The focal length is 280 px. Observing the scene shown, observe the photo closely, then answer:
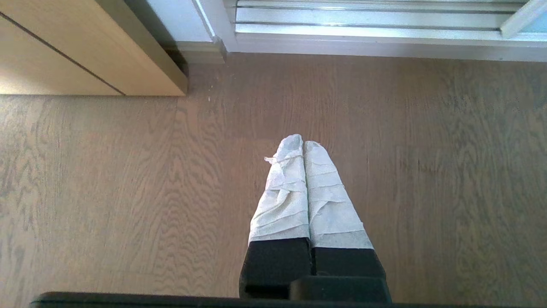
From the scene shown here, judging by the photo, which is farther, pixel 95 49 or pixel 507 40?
pixel 507 40

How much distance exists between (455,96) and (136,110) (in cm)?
76.2

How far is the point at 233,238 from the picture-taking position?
0.61 meters

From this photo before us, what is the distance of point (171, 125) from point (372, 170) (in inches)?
18.83

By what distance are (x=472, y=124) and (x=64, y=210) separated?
966 mm

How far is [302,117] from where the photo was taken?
650mm

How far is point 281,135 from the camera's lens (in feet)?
2.11

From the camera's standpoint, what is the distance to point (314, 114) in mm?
649

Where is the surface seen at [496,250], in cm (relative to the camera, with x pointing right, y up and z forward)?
(47.1, -19.9, 58.1)

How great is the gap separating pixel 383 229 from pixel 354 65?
0.39 metres

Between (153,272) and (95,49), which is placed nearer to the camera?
(95,49)

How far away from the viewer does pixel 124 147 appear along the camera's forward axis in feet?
2.15

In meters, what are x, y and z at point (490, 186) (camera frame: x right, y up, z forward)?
(0.476, -0.065, 0.604)

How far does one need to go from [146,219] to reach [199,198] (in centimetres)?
13.0

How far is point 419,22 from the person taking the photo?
1.897ft

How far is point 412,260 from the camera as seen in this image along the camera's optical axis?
1.919 ft

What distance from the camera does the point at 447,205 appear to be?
0.60 meters

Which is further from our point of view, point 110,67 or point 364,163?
point 364,163

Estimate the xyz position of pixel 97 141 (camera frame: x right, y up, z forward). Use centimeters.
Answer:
(-43.0, 3.7, 66.1)

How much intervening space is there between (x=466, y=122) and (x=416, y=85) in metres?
0.14

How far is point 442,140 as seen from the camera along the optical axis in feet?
2.06
